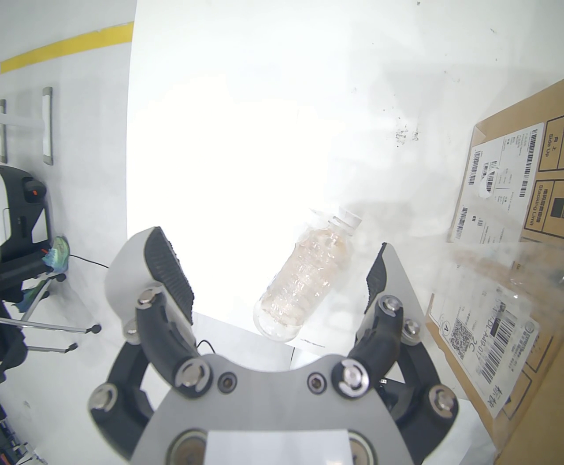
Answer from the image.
Of the two, point <71, 444> and point <309, 114>, the farther is point <71, 444>.
The camera sees point <79, 379> at a depth of 160.6 centimetres.
As the crow flies, point <79, 379> to point <71, 444> is 122.6 centimetres.
Point <350, 230> is at a depth of 26.0 centimetres.
The nearer to the camera, of point <61, 374> and point <242, 91>, is point <242, 91>.
The distance between the lens and point <262, 216> is 29.5 centimetres.
